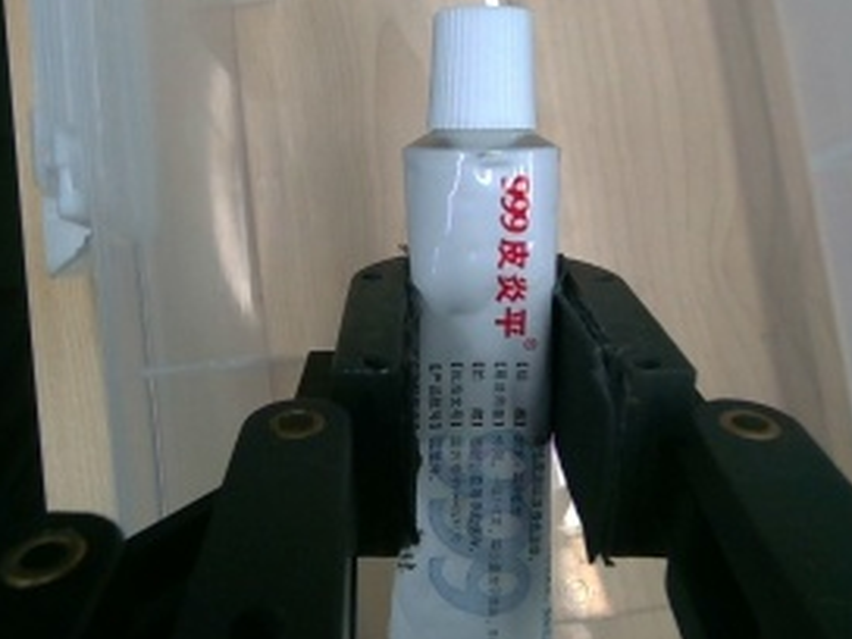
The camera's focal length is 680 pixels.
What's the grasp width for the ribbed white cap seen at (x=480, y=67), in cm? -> 1.4 centimetres
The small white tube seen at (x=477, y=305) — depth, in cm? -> 9.1 centimetres
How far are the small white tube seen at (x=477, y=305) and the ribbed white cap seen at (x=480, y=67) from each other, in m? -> 0.033 metres
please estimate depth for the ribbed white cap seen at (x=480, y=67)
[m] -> 0.094 metres
